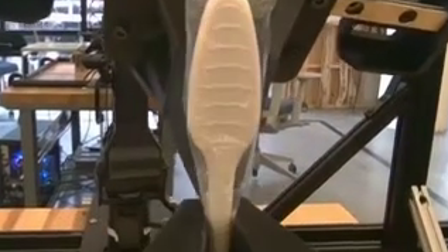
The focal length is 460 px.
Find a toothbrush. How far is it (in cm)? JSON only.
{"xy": [224, 72], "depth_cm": 9.8}
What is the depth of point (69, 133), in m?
2.978
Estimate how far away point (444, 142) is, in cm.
382.8
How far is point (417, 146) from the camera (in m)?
0.571
